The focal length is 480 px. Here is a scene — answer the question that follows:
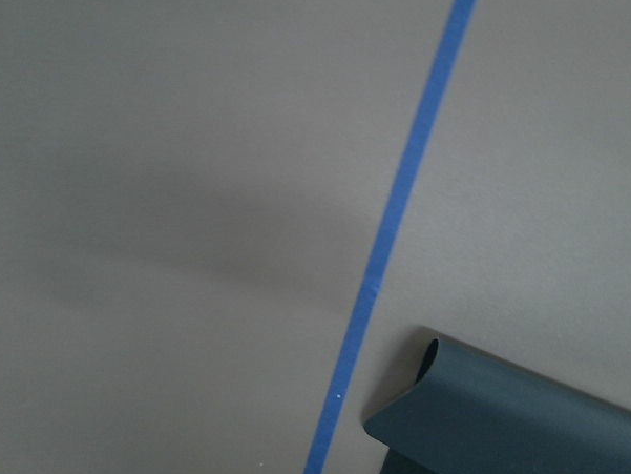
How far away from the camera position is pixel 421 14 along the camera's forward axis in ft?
0.74

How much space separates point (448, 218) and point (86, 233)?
0.18m

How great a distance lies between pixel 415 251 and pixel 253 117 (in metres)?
0.11

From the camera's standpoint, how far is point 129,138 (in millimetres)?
228

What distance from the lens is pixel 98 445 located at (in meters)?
0.26

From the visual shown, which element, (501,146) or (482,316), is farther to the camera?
(482,316)

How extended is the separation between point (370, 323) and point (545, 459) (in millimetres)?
123

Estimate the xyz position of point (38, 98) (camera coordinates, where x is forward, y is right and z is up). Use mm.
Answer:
(221, -126, 63)

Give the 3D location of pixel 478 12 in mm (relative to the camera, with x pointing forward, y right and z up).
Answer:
(226, 77, 106)

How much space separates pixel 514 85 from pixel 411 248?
0.10m

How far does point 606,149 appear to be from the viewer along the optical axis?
24.6 centimetres

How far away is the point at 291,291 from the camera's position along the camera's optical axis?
25.2 centimetres

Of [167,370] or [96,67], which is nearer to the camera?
[96,67]

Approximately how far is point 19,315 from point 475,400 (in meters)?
0.24

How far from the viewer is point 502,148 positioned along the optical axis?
0.794ft

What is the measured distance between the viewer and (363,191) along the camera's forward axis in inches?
9.55

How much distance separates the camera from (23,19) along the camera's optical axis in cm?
21.3

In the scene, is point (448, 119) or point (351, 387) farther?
point (351, 387)

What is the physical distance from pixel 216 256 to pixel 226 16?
11.4 cm

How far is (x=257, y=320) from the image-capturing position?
0.835ft

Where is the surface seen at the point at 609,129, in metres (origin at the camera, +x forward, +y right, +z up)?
(0.244, 0.150, 0.055)
